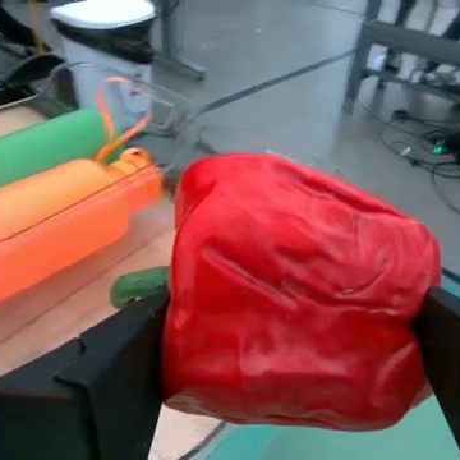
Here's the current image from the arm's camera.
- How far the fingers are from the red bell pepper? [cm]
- 3.2 centimetres
